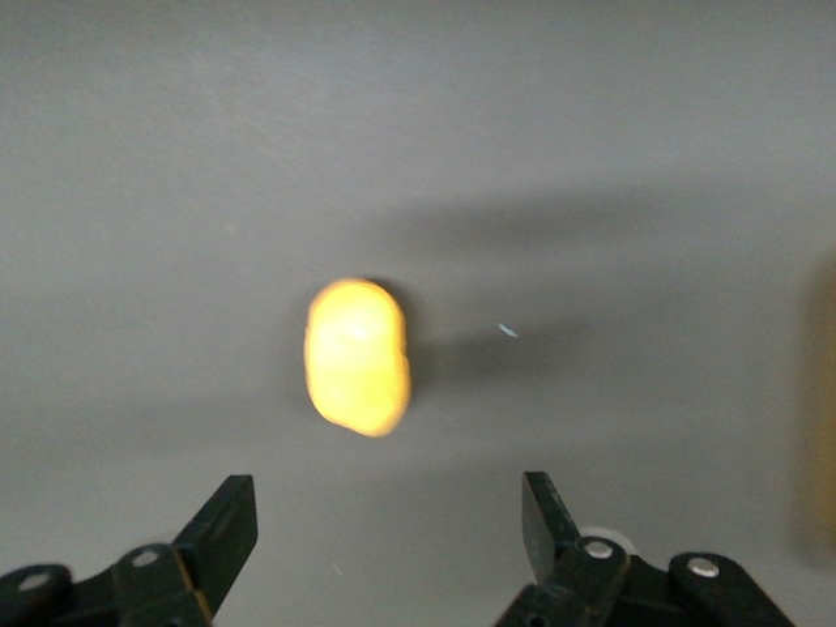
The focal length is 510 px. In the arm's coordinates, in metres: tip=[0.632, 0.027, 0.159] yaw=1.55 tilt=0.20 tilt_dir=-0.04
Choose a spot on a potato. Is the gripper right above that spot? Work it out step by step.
Potato: at (355, 355)
Where the gripper would land: (404, 365)
Offset right in the picture: about -0.025 m
Offset up in the picture: about 0.010 m
Picture right, in the arm's axes = (cos(yaw), sin(yaw)) = (cos(1.55), sin(1.55)) = (0.021, 1.000)
Picture up, in the arm's axes = (-sin(yaw), cos(yaw)) = (-1.000, 0.021)
Move = offset right * picture right + offset up * picture up = -0.025 * (0.021, 1.000) + 0.010 * (-1.000, 0.021) = (-0.011, -0.025) m
New position = tip + move = (0.632, 0.027) + (-0.011, -0.025) = (0.621, 0.002) m
Length of the move = sqrt((-0.011)^2 + (-0.025)^2) = 0.027 m
Lined up (within 0.02 m)? 0.027 >= 0.02, so no
